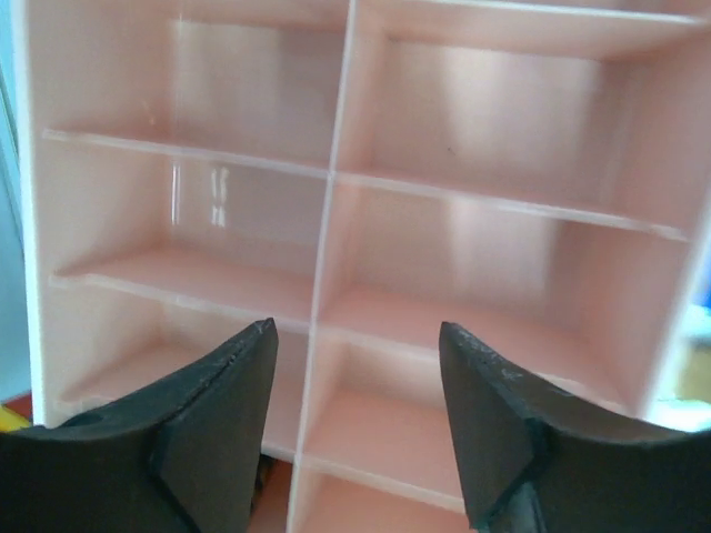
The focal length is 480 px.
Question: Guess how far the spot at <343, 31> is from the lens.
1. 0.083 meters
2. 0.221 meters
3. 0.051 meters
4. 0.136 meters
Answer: 2.

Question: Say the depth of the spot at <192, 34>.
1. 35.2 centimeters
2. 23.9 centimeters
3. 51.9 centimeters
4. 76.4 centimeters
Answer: 2.

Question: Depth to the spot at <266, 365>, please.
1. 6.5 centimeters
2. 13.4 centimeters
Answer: 2.

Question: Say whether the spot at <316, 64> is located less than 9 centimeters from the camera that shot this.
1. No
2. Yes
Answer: 1.

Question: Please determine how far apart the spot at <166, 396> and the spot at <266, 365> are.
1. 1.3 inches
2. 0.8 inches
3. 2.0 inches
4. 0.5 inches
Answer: 3.

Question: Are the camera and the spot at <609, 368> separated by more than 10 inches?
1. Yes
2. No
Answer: 2.

